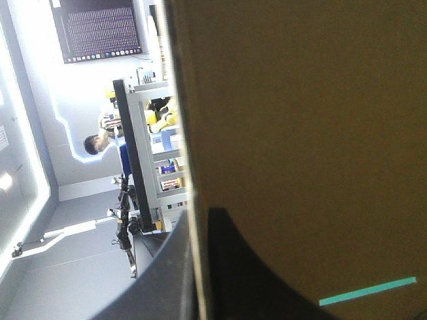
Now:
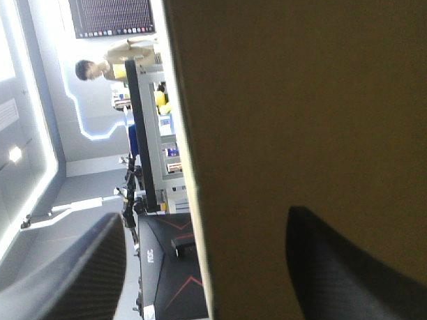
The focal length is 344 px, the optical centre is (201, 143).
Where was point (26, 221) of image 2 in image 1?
[18, 249]
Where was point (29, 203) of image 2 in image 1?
[21, 231]
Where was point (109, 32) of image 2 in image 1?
[97, 56]
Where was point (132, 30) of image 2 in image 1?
[120, 52]
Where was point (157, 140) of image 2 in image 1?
[149, 158]
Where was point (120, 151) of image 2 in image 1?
[113, 172]
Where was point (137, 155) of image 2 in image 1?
[130, 175]
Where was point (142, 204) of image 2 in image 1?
[137, 224]
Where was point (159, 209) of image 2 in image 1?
[155, 228]
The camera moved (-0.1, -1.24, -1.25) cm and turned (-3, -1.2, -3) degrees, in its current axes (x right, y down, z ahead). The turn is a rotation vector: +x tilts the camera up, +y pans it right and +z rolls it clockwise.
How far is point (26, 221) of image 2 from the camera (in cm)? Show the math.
Same point in image 1: (18, 249)
Lens distortion: small
Corrected for the turn = (18, 249) rotated by (3, 1.2, 3) degrees = (25, 219)
Disparity in y = 219 − 221 = -2 px, too small to triangulate
Depth ≈ 214.2 cm
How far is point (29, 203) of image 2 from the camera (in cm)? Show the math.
Same point in image 1: (21, 231)
Lens distortion: small
Corrected for the turn = (21, 231) rotated by (3, 1.2, 3) degrees = (28, 202)
Disparity in x = 28 − 29 = -1 px, too small to triangulate
Depth ≈ 421.8 cm
